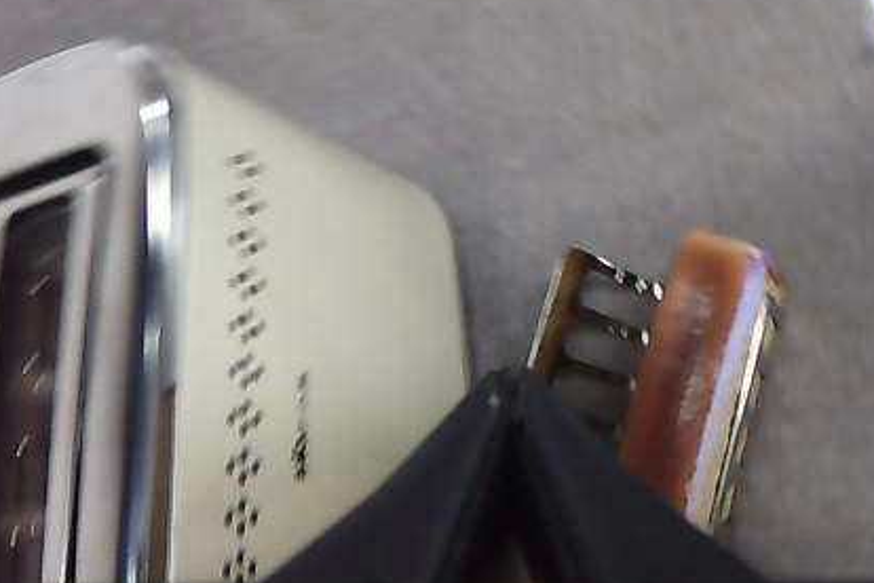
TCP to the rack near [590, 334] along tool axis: 22 centimeters.
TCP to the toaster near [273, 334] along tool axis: 16 centimeters.
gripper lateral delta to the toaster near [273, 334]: 7 centimeters left.
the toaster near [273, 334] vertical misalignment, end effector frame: 7 centimeters down.
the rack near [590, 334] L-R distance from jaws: 3 centimeters right.
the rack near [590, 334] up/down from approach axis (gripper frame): 10 centimeters down.
